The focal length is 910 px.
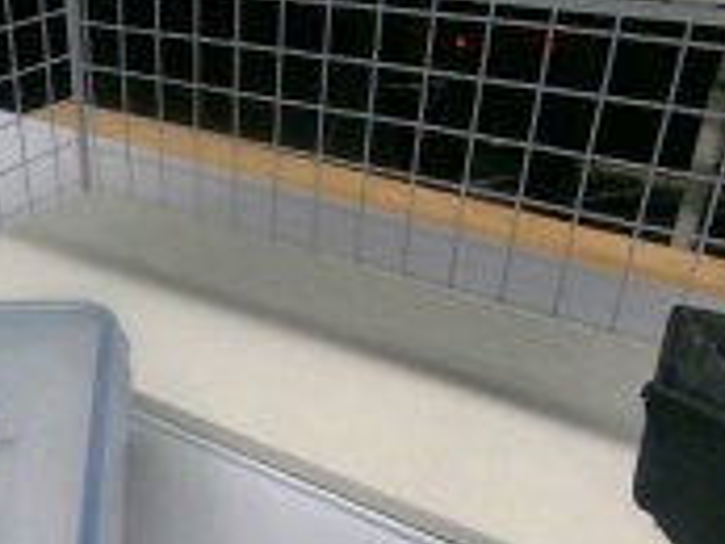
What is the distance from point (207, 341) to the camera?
1.345 feet

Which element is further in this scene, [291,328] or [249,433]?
[291,328]

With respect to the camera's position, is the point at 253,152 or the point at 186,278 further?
the point at 253,152

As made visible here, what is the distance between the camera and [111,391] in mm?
280

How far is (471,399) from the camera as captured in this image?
384 millimetres

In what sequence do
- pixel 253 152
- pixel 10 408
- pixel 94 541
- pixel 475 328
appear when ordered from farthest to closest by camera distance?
pixel 253 152, pixel 475 328, pixel 10 408, pixel 94 541

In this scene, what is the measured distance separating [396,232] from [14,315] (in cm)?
26.9

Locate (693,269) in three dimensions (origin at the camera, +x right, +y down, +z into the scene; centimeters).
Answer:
(16.7, 0.0, 50.8)

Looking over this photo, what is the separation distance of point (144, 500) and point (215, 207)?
0.854 feet

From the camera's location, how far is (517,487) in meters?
0.339

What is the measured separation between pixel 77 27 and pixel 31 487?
35.9 cm

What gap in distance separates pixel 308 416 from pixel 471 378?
0.076m

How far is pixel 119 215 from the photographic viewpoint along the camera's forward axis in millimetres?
521

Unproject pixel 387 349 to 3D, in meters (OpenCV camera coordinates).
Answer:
(0.010, 0.035, 0.414)

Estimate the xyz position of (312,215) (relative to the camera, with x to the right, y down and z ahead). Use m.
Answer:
(-0.032, -0.034, 0.552)

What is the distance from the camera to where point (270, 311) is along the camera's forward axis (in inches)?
17.17

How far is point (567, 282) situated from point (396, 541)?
0.694 feet

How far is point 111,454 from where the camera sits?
0.256 metres

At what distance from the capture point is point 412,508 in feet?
1.072

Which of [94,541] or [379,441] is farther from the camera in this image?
[379,441]

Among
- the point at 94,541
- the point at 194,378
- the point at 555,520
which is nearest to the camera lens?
the point at 94,541

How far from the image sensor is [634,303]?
48.2 centimetres

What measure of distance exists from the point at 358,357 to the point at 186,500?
107 mm
